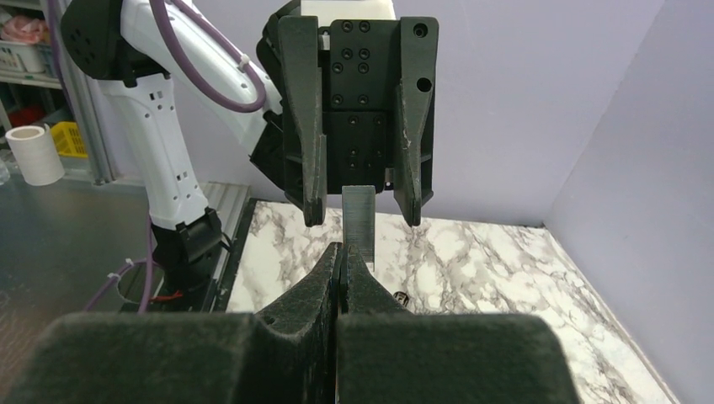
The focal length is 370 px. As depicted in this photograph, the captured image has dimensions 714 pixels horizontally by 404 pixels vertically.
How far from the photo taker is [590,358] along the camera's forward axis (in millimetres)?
609

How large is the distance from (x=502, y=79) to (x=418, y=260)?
0.398 meters

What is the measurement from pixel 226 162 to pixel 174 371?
82.8cm

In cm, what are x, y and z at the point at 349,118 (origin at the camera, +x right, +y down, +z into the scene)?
(-0.6, -5.0, 21.3)

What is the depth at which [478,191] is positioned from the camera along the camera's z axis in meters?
0.882

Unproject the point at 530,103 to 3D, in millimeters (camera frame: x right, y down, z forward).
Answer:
(355, -210, 755)

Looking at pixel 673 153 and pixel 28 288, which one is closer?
pixel 28 288

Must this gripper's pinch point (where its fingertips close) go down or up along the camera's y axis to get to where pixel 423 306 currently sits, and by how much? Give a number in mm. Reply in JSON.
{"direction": "down", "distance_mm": 161}

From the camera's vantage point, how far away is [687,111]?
1.971ft

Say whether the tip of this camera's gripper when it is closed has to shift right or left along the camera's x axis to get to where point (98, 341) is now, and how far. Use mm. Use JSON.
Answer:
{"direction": "left", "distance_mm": 18}

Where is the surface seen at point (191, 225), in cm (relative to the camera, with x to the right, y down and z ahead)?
(-23.1, 2.9, 50.3)

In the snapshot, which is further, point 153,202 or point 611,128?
point 611,128

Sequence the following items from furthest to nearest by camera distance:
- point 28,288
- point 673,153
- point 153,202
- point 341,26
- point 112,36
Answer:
point 673,153 → point 28,288 → point 153,202 → point 112,36 → point 341,26

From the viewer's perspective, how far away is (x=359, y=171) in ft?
0.724

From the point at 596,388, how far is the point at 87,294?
79.7 cm

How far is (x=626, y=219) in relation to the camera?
70.1 centimetres

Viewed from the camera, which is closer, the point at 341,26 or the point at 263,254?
the point at 341,26

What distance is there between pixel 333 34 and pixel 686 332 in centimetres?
71.4

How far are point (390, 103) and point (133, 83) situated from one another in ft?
1.050

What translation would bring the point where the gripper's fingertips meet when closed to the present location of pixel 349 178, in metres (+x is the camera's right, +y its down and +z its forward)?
(-0.001, -0.035, 0.072)

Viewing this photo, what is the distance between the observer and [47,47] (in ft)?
5.685

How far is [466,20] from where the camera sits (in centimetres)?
65.6

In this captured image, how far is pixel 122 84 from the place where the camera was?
1.256 ft

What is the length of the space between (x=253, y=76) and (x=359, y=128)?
17.7 centimetres

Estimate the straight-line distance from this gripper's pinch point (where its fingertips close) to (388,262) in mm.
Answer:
580

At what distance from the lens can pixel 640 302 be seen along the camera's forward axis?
65.5cm

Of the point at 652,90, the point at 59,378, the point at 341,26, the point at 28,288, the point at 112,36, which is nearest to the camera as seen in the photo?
the point at 59,378
